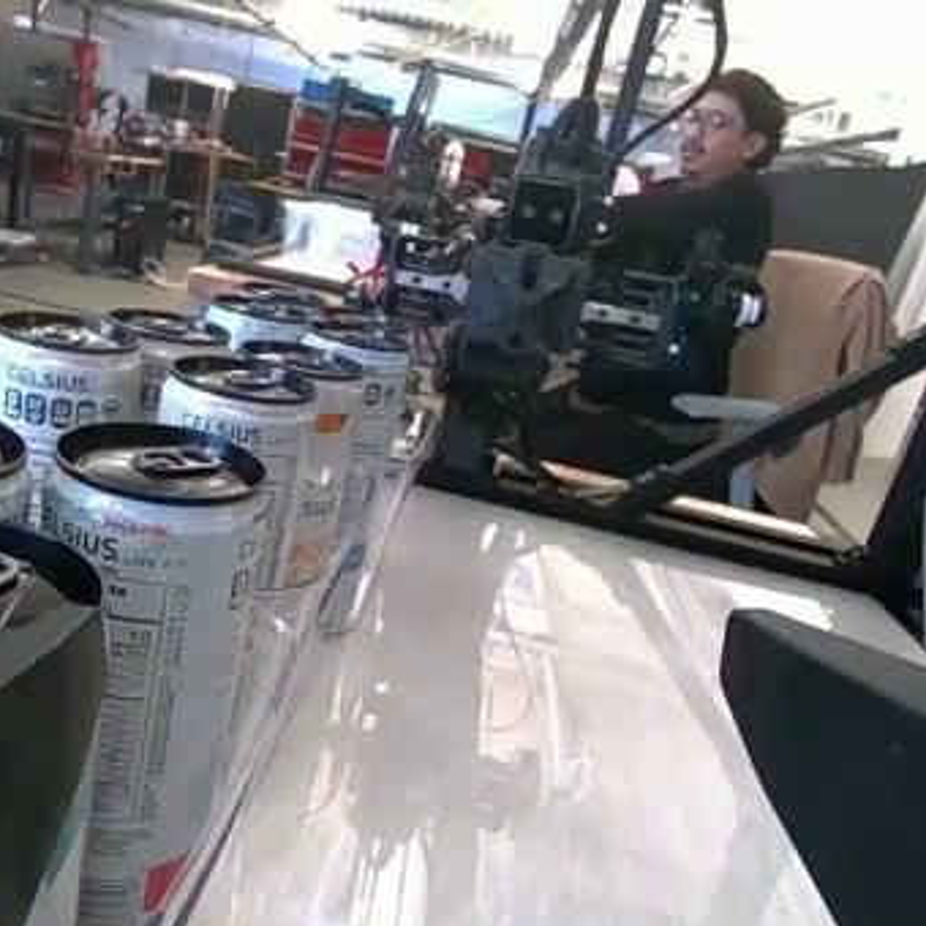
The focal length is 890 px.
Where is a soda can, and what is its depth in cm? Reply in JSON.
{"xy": [156, 499], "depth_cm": 20.9}
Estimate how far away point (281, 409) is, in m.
0.31
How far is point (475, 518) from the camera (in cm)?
71.3
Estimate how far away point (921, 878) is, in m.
0.08
